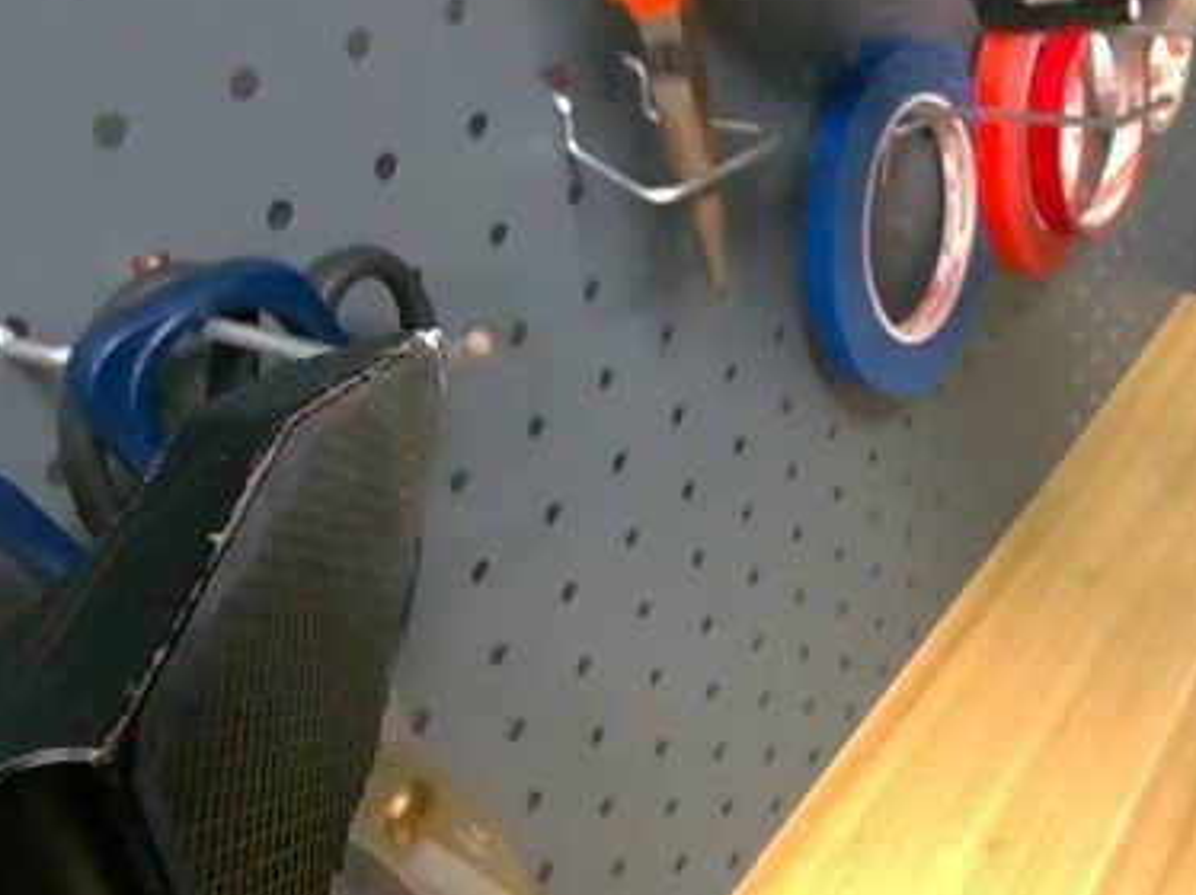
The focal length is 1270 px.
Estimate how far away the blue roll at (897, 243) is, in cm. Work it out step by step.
Real span ~ 11.1 cm
Endpoints: (897, 46), (897, 397)
Span in the image = 397 - 46 = 351 px
Depth = focal length * real span / span in the image = 1270 * 11.1 / 351 = 40.2 cm
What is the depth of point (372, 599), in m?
0.087
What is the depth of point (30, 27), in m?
0.180
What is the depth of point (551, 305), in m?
0.280
